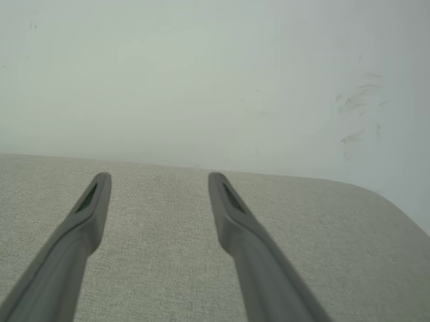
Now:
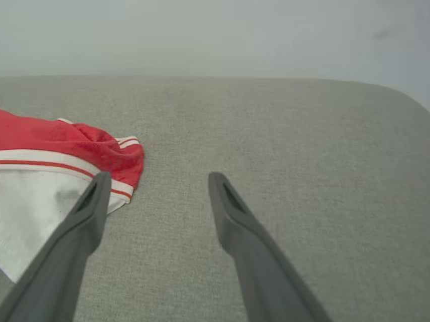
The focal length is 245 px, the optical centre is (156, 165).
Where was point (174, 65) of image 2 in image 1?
[165, 154]
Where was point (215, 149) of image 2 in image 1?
[203, 241]
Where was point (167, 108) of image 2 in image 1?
[157, 197]
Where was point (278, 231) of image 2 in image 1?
out of view
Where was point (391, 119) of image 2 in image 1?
[367, 217]
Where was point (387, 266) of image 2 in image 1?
out of view
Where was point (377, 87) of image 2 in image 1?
[350, 185]
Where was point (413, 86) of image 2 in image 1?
[383, 184]
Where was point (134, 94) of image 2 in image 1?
[127, 181]
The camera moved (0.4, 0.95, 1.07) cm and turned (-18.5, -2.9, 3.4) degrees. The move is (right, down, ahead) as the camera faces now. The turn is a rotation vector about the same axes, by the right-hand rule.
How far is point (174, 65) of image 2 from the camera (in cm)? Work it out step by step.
Same point in image 1: (165, 154)
Lens distortion: small
Corrected for the turn = (165, 154) rotated by (18.5, 2.9, -3.4) degrees = (175, 69)
Disparity in y = 69 - 65 = 4 px, too small to triangulate
Estimated depth ≈ 60.1 cm
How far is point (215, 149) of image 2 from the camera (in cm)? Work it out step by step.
Same point in image 1: (203, 241)
Lens distortion: small
Corrected for the turn = (203, 241) rotated by (18.5, 2.9, -3.4) degrees = (216, 157)
Disparity in y = 157 - 149 = 8 px, too small to triangulate
Estimated depth ≈ 29.0 cm
